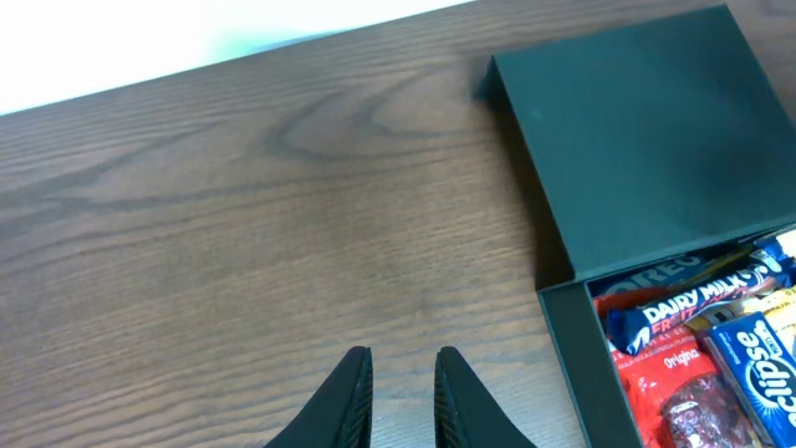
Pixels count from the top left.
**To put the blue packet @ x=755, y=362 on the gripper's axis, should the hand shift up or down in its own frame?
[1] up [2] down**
2

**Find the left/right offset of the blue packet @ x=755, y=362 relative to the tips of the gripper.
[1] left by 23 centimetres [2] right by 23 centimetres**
2

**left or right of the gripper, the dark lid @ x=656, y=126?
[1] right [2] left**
1

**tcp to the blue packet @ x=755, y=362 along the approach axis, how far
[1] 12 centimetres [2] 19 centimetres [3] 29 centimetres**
1

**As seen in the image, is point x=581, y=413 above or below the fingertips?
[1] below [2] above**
1

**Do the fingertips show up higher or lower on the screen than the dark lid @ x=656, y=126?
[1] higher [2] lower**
2

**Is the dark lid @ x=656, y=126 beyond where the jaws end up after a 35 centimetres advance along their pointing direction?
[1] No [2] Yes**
1

